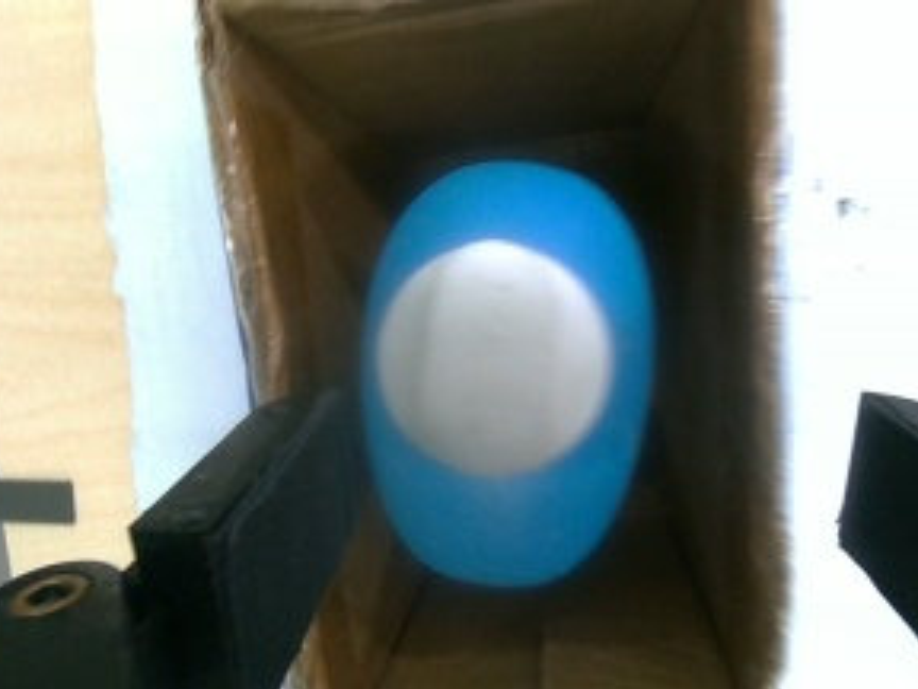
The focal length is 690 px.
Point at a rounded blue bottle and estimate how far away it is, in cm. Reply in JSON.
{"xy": [508, 301], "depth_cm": 9.9}
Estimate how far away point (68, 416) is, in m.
0.323
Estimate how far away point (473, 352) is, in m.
0.100
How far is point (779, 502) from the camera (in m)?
0.129
